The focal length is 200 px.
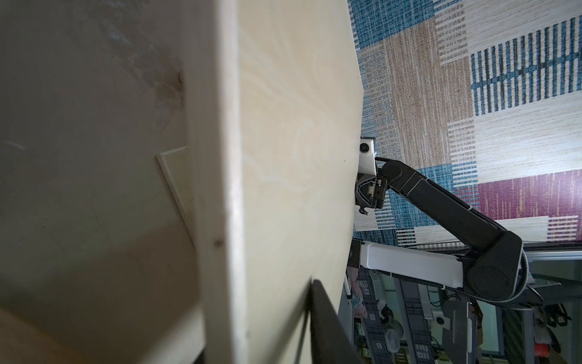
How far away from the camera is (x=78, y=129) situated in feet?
0.55

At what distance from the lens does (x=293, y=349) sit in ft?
0.26

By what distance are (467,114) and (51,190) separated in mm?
843

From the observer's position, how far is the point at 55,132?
0.506ft

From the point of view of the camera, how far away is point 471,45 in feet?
1.75

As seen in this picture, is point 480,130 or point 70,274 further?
point 480,130

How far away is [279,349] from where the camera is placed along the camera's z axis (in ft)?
0.22

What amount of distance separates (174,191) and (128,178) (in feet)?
0.15

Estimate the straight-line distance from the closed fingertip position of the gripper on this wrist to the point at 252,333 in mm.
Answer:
45

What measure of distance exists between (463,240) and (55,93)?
0.65m

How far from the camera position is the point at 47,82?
15.5 centimetres

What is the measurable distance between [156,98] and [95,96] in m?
0.06

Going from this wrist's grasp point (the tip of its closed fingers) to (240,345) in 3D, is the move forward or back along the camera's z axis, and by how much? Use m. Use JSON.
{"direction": "back", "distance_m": 0.046}

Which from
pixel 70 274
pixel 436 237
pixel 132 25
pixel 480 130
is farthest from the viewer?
pixel 436 237

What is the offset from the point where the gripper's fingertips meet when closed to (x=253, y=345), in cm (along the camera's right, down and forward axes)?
(-0.8, -0.9, -4.2)

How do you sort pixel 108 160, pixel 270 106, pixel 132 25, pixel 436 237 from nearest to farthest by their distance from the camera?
pixel 270 106 → pixel 108 160 → pixel 132 25 → pixel 436 237

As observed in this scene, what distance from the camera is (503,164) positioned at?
1.928 ft

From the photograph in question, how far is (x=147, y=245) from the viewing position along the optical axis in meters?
0.20

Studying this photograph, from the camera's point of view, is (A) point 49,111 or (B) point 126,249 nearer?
(A) point 49,111

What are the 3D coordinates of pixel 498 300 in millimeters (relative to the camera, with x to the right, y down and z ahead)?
(391, 209, 366)

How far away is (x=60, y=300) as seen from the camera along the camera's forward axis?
0.14 meters

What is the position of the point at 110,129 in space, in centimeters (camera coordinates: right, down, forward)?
(-15.8, -4.1, 18.7)

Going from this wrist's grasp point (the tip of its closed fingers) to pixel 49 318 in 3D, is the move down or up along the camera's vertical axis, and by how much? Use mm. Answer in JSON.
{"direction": "down", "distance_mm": 38}

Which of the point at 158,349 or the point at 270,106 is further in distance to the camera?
the point at 158,349

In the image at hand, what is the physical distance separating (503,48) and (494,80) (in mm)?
69

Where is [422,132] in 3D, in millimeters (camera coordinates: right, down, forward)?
(443, -130, 636)

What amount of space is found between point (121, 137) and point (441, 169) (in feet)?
2.65
